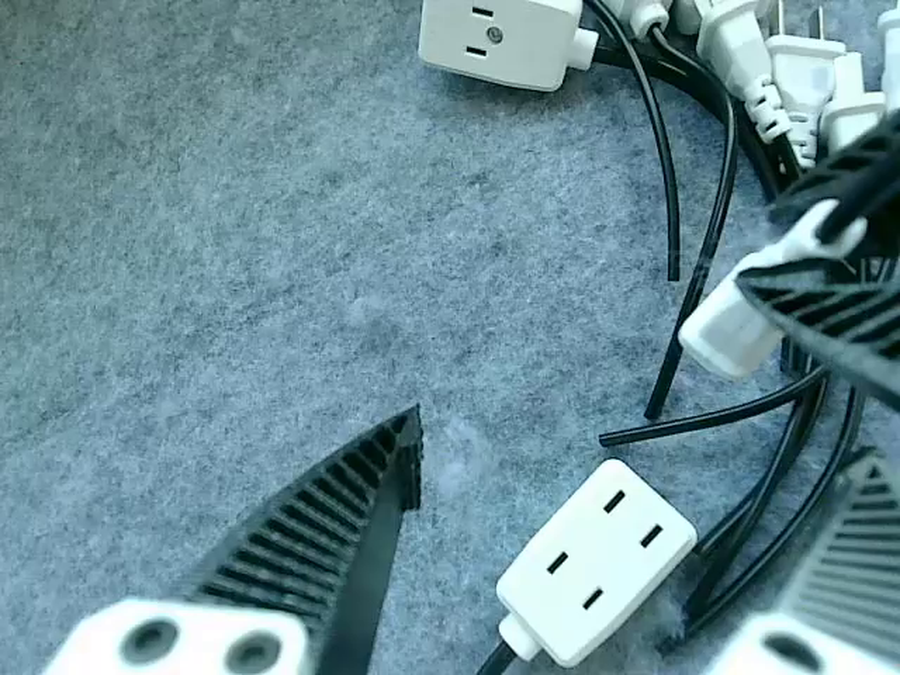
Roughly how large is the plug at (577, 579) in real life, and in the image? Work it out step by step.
True size ≈ 5.4 cm
Edges: (513, 649), (657, 495)
Size in the image = sqrt((657 - 513)^2 + (649 - 495)^2) = 211 px
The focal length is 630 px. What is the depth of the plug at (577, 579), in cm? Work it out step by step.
Distance = focal length * true size / size in the image = 630 * 5.4 / 211 = 16.1 cm
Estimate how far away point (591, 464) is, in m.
0.182
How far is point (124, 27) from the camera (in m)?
0.275
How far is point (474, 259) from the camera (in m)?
0.207
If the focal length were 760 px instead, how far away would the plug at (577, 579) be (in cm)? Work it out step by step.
Distance = focal length * true size / size in the image = 760 * 5.4 / 211 = 19.5 cm
